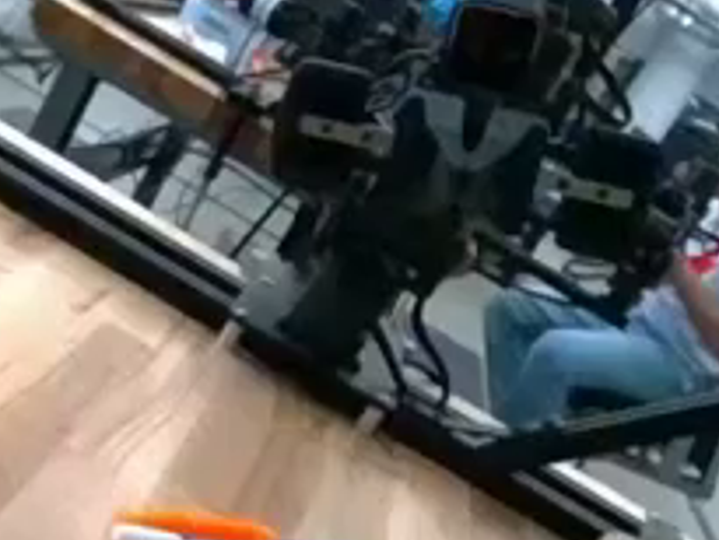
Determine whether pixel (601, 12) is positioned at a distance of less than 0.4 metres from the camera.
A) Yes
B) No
B
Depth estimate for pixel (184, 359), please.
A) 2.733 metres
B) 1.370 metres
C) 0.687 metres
C
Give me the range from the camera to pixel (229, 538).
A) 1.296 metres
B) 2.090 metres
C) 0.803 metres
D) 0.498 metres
D
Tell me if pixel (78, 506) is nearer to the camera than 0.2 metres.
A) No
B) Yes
A
